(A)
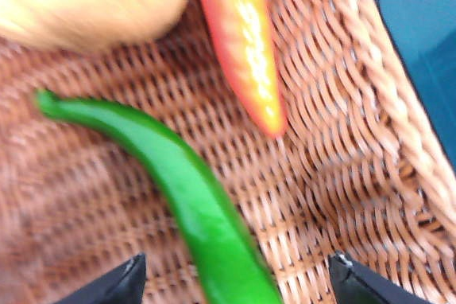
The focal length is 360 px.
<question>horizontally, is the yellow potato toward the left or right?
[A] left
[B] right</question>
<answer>[A] left</answer>
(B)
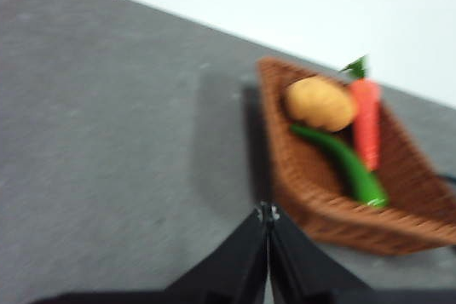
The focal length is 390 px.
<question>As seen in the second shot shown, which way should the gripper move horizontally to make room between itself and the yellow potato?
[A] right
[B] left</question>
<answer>[B] left</answer>
